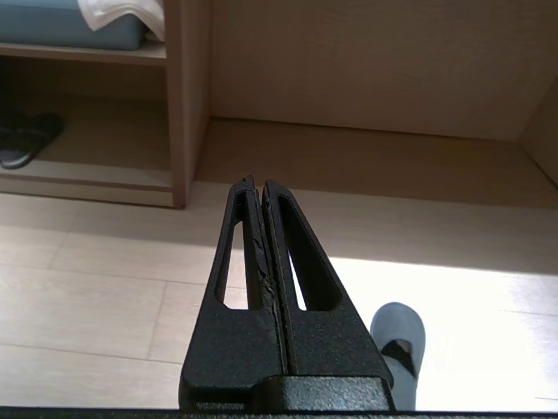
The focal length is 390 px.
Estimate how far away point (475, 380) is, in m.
0.762
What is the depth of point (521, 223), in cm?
110.3
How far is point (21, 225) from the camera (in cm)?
102.4
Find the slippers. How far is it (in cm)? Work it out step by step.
Pixel: (398, 335)
Edges: (388, 303), (417, 386)
Span in the image = sqrt((417 - 388)^2 + (386 - 303)^2) = 88 px
Actual span ≈ 17.2 cm
Depth = focal length * actual span / span in the image = 390 * 17.2 / 88 = 76.2 cm
